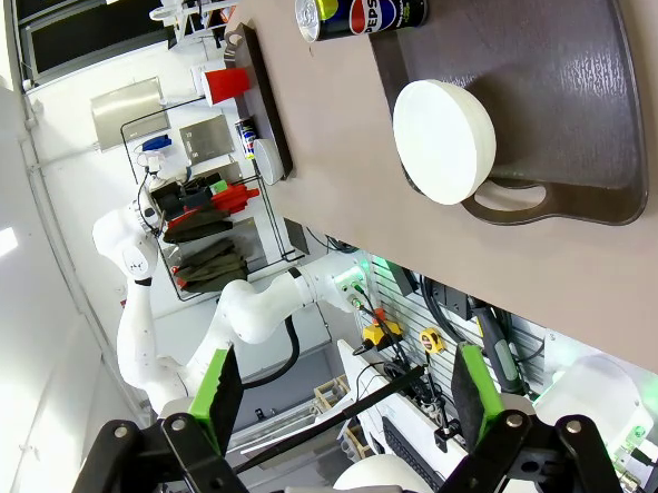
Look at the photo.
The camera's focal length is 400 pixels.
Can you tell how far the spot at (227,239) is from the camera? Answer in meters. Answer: 4.344 m.
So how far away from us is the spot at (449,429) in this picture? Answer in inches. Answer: 34.2 in.
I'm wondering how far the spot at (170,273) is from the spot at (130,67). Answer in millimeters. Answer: 2104 mm.
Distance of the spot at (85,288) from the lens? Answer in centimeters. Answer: 338.4 cm.
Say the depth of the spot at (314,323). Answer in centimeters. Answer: 449.6 cm.
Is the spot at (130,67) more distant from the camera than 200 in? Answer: No.
